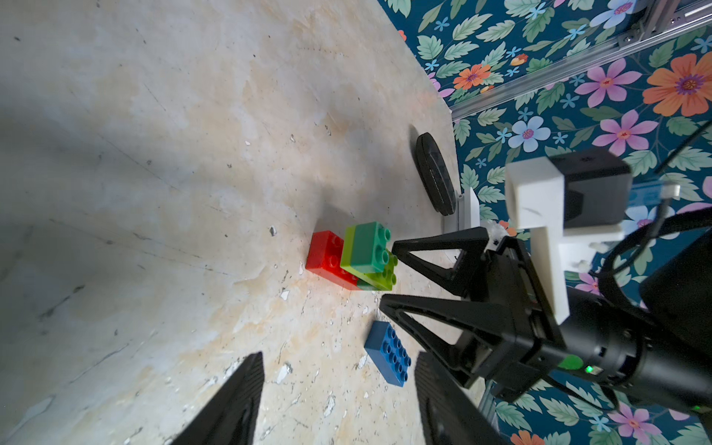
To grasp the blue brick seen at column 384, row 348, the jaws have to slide right.
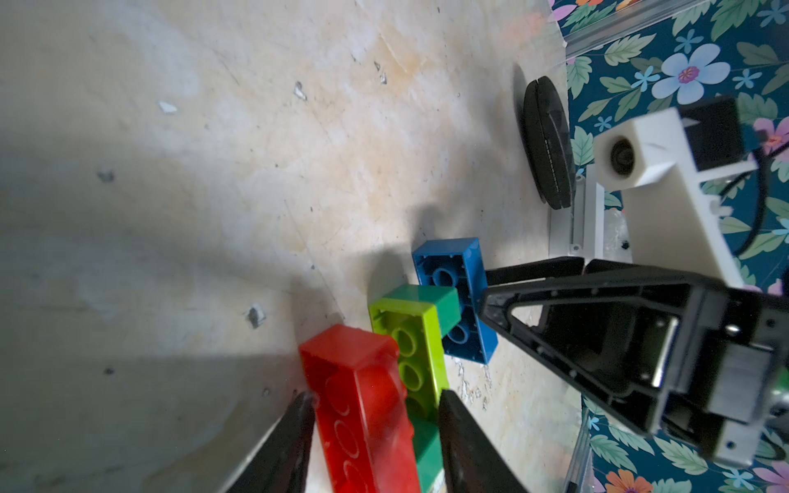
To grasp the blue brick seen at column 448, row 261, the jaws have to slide right.
